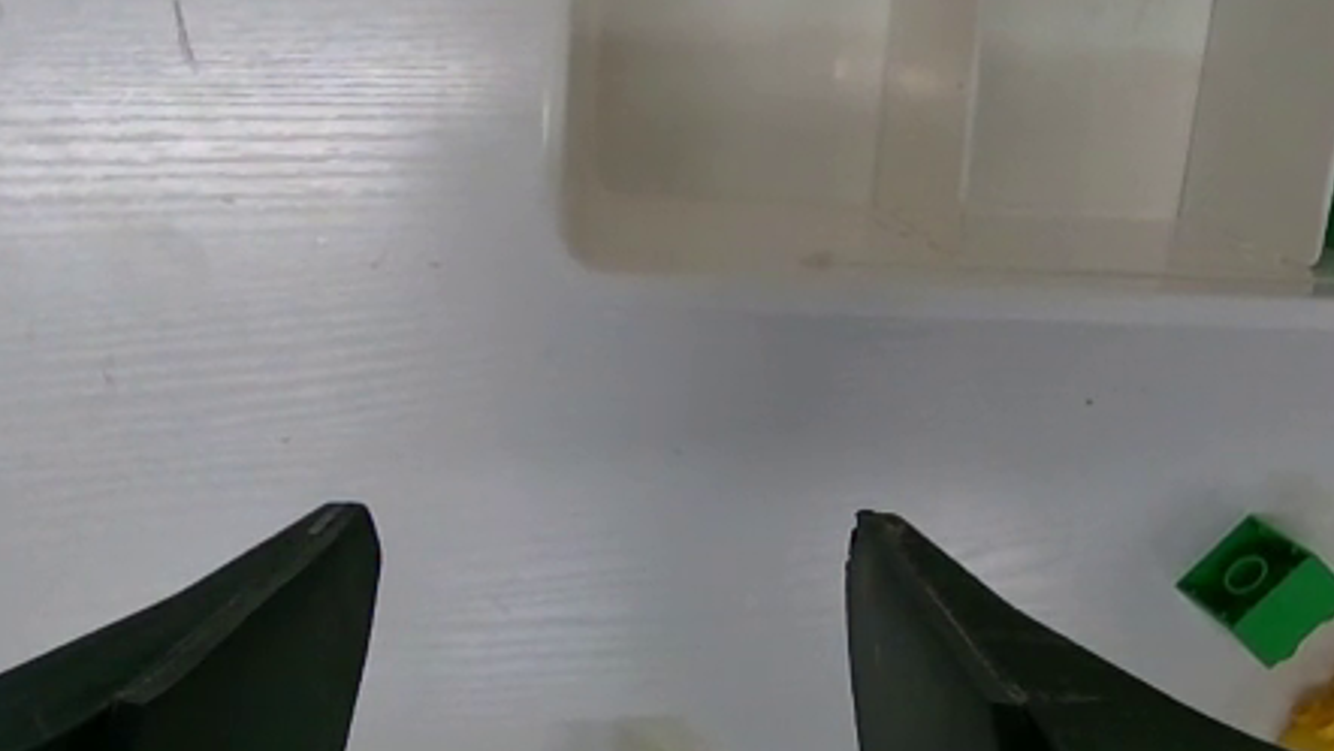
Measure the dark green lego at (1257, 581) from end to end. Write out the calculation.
Physical size ≈ 3.5 cm
Edge pixels: (1219, 542), (1308, 632)
Size in pixels = √((1308 − 1219)² + (632 − 542)²) = 127 px
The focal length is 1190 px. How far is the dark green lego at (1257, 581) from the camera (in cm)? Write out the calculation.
Depth = focal length × physical size / size in pixels = 1190 × 3.5 / 127 = 32.8 cm
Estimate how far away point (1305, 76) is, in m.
0.271
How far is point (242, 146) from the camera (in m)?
0.301
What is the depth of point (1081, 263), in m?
0.330
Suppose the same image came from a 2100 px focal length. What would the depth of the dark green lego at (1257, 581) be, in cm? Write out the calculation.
Depth = focal length × physical size / size in pixels = 2100 × 3.5 / 127 = 57.9 cm
